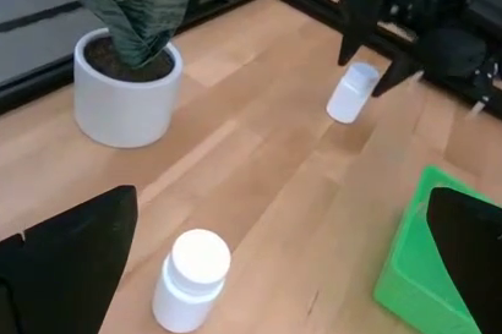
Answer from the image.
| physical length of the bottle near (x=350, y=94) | 7.8 cm |
